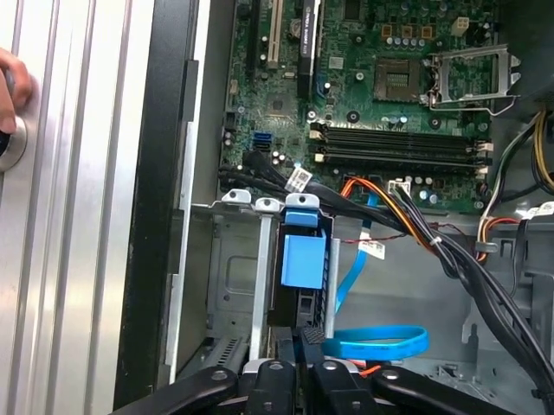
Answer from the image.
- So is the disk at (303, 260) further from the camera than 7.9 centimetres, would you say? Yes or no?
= yes
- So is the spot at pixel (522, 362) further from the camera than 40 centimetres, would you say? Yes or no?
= no
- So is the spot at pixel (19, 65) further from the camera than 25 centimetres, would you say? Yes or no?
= yes
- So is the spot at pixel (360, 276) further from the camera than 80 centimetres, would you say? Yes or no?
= no
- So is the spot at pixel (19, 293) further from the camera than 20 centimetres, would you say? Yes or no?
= yes
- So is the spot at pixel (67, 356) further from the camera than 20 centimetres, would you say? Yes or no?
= yes
